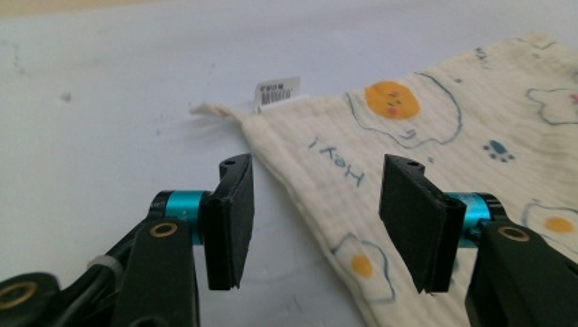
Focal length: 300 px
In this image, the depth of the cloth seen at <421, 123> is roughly 0.184 m.
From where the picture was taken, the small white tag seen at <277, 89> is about 0.187 m away.
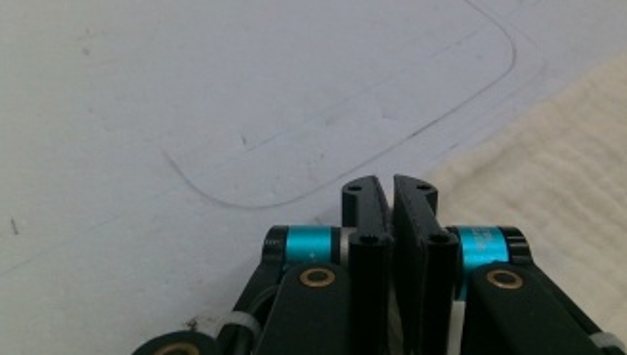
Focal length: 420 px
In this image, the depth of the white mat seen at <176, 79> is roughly 0.151 m.
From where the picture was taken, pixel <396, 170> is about 0.131 m away.
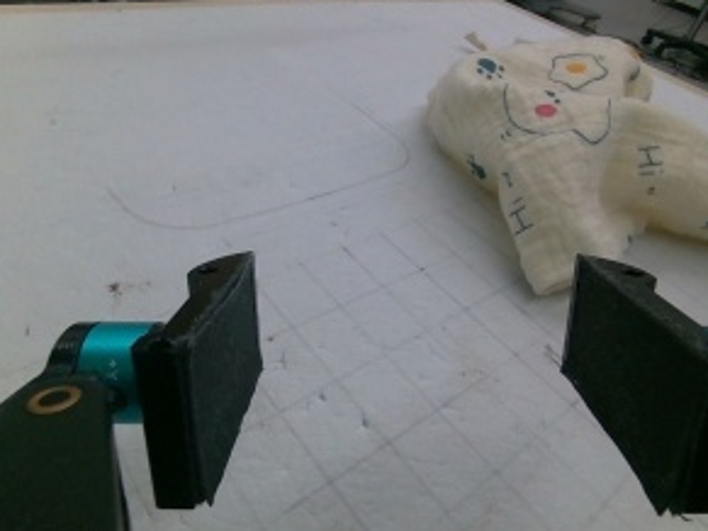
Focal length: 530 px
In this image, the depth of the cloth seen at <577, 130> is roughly 0.216 m.
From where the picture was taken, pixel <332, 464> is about 0.139 m away.
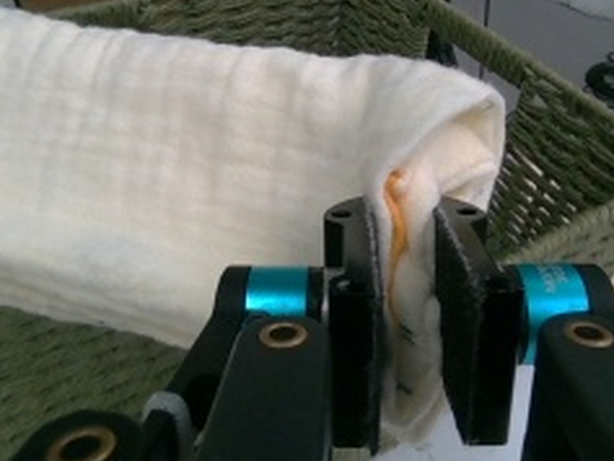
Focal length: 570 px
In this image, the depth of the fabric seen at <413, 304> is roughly 0.096 m.
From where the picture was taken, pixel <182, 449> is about 0.062 m away.
